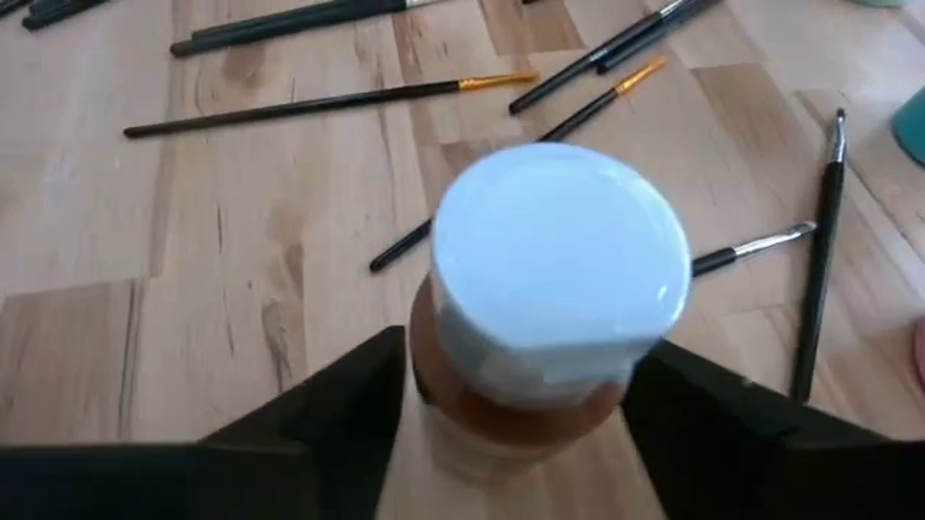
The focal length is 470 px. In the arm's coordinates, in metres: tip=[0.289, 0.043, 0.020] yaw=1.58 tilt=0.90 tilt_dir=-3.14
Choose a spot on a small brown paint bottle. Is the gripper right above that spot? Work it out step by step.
Small brown paint bottle: at (544, 325)
Where the gripper would land: (504, 382)
Offset right in the image ~ -0.003 m
Offset up in the image ~ -0.022 m, after correcting for the viewing angle (in raw pixels, the point is above the landing spot)
Image right, in the arm's axes = (cos(yaw), sin(yaw)) = (cos(1.58), sin(1.58)) = (-0.009, 1.000)
Image up, in the arm's axes = (-sin(yaw), cos(yaw)) = (-1.000, -0.009)
Move = offset right * image right + offset up * image up = -0.003 * (-0.009, 1.000) + (-0.022) * (-1.000, -0.009) = (0.022, -0.003) m
Goal = tip + move = (0.289, 0.043) + (0.022, -0.003) = (0.311, 0.040) m
Distance to move = sqrt(0.022**2 + (-0.003)**2) = 0.022 m
Lined up (within 0.02 m)? 0.022 >= 0.02, so no
